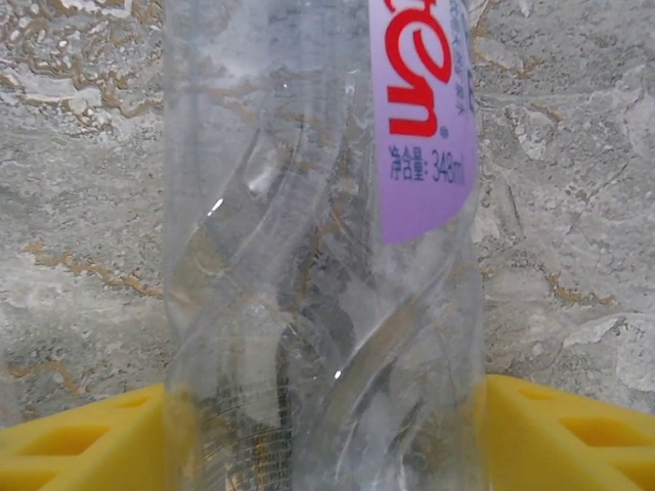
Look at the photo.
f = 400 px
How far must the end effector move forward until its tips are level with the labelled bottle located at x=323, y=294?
0.6 centimeters
